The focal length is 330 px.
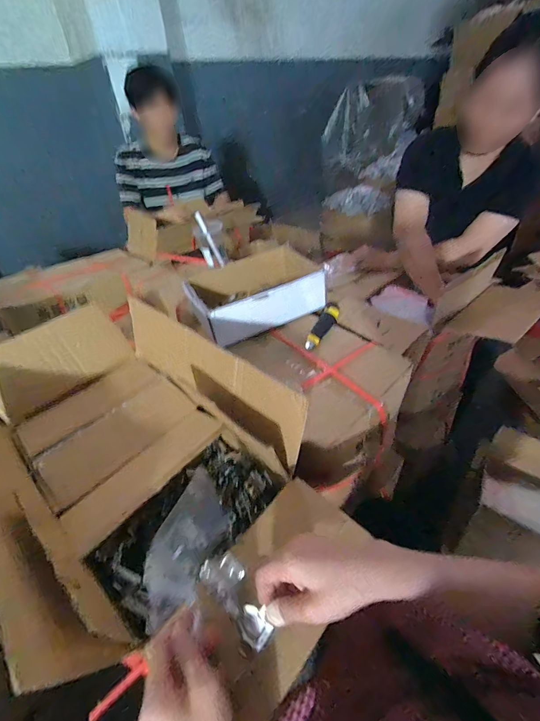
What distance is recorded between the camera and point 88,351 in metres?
0.73

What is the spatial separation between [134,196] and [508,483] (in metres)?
1.87

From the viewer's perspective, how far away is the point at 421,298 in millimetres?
944

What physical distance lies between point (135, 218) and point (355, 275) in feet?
3.21

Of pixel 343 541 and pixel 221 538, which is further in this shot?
pixel 221 538

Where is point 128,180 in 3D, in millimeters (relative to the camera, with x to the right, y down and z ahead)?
(-675, -861, 1578)

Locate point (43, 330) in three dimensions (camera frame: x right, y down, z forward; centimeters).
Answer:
(-47.3, -6.2, 69.1)

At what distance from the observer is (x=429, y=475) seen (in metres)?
0.90

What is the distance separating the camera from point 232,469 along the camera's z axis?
655 millimetres

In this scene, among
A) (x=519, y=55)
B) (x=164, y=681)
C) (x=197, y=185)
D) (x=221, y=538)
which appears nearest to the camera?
(x=164, y=681)

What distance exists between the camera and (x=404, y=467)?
2.958ft

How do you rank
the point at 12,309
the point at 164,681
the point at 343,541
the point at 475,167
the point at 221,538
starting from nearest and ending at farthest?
the point at 164,681, the point at 343,541, the point at 221,538, the point at 475,167, the point at 12,309

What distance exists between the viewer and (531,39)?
69.2 cm

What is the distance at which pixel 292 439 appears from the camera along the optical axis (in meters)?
0.50

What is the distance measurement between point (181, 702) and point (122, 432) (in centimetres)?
40.1

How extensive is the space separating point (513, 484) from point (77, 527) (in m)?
0.99

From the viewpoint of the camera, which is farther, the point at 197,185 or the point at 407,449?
the point at 197,185

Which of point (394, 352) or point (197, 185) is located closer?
point (394, 352)

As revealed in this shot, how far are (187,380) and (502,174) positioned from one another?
935 mm

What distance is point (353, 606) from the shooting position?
1.004 ft

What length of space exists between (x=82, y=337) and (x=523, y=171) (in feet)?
3.50

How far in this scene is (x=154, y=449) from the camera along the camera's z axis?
23.97 inches

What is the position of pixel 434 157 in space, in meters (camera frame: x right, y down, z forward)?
(0.579, -0.713, 1.145)
